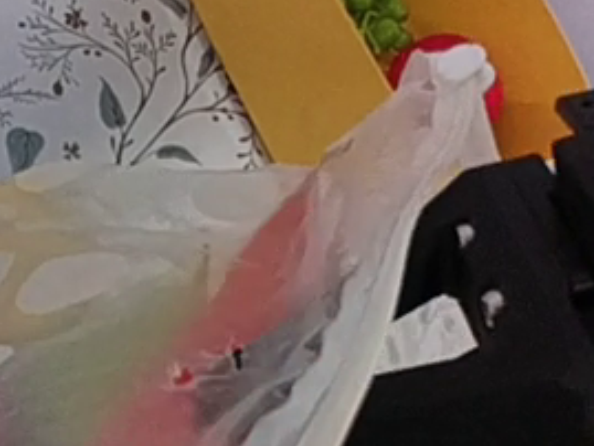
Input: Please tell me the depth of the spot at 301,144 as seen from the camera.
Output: The spot at 301,144 sits 41.5 cm from the camera.
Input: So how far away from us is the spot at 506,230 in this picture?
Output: In camera coordinates, the spot at 506,230 has a depth of 13.5 cm.
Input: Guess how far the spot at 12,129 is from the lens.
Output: In this image, the depth of the spot at 12,129 is roughly 36.1 cm.
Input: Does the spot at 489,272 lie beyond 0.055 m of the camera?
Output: Yes.
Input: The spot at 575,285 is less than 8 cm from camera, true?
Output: No.
